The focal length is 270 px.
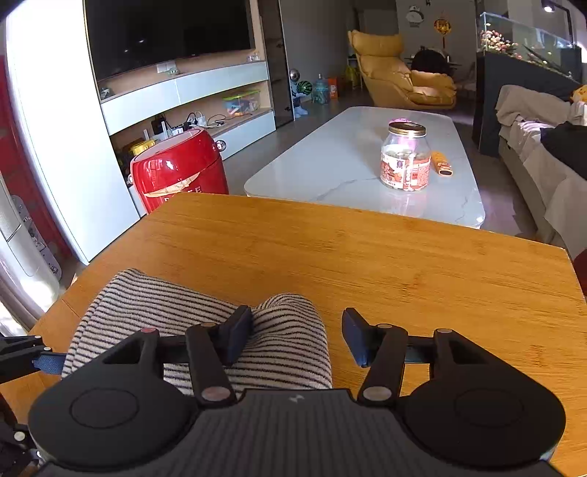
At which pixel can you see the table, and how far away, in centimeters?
(367, 264), 26.9 centimeters

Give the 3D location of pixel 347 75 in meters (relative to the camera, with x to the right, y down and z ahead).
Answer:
(0.891, -3.286, 4.152)

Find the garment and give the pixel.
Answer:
(165, 306)

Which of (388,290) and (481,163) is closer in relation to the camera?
(388,290)

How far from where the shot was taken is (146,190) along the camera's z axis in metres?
0.639

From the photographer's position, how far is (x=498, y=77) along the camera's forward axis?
1.347 m

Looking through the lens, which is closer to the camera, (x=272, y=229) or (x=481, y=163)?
(x=272, y=229)

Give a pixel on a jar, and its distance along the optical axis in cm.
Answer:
(405, 161), 57.6 cm

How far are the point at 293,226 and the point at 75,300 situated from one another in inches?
12.34

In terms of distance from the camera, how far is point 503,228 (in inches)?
43.90

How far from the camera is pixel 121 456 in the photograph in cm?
3.4

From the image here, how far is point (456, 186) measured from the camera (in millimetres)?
633

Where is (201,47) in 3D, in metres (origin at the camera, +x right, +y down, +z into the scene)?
(-0.819, -1.732, 1.677)

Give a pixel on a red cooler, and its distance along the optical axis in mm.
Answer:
[180,171], 628 mm

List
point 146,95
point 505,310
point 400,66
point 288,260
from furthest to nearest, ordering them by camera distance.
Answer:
point 400,66, point 146,95, point 288,260, point 505,310

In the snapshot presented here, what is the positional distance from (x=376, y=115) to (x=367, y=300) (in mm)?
1400

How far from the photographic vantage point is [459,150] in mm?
844

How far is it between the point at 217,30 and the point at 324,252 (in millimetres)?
2565

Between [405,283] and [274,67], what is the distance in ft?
10.295

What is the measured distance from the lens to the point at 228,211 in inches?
14.94

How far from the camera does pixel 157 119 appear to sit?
1.693m
